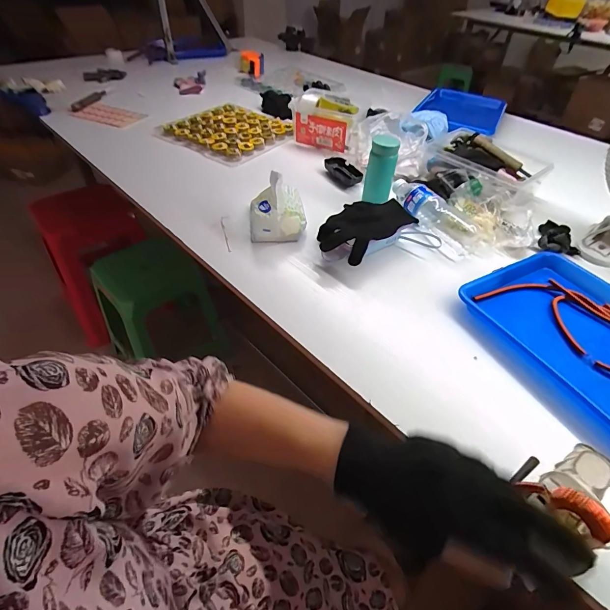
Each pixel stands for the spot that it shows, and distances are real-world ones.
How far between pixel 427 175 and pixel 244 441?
81.5 centimetres

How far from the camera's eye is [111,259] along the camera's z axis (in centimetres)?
107.7

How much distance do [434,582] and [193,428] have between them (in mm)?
757

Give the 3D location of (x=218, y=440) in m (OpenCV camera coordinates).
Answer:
(-0.083, 0.130, 0.344)

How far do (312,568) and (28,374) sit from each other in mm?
491

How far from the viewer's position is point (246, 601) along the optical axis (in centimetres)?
43.4

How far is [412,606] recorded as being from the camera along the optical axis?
75.3cm

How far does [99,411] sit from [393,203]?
60.9cm

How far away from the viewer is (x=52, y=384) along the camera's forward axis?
17.9 centimetres

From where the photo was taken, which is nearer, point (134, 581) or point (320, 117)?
point (134, 581)

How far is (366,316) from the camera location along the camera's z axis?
2.121 ft

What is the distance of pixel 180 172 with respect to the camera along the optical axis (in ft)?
3.554

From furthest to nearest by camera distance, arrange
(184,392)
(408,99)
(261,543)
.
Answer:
(408,99) > (261,543) > (184,392)

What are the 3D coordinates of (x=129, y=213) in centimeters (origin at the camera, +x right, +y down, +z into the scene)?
(-60.2, -31.3, 123.5)

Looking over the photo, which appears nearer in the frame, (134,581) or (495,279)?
(134,581)

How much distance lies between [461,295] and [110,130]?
39.92 inches

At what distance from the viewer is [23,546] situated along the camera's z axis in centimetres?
15.7

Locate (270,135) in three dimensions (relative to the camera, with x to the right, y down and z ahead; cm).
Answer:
(-9.6, -47.6, 101.1)

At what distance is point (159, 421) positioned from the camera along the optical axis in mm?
250

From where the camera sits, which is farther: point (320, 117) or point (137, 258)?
point (137, 258)

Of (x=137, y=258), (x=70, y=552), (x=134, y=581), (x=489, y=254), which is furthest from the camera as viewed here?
(x=137, y=258)

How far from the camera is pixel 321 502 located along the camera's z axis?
0.803 m

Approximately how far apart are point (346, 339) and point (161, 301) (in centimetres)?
65.9
